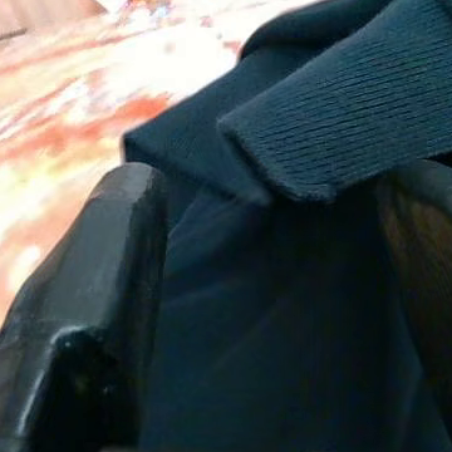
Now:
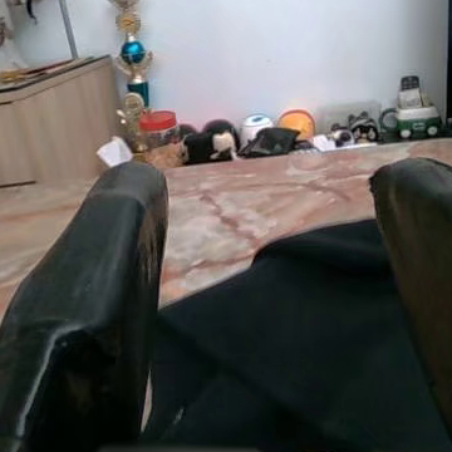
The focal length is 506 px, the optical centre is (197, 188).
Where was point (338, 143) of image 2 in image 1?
out of view
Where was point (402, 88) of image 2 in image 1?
out of view
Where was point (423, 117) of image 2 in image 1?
out of view
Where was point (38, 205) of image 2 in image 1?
[29, 54]
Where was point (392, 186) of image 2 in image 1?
on the gripper
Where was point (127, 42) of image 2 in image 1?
out of view
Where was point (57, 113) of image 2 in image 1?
out of view
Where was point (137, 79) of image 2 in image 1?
out of view
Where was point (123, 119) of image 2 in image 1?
out of view
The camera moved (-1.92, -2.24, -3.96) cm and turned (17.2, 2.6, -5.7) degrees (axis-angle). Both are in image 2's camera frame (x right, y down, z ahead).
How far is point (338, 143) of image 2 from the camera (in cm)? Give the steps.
Same point in image 1: out of view, so can't triangulate
Depth ~ 125.5 cm
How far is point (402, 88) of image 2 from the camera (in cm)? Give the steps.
Same point in image 1: out of view, so can't triangulate
Depth ~ 134.9 cm
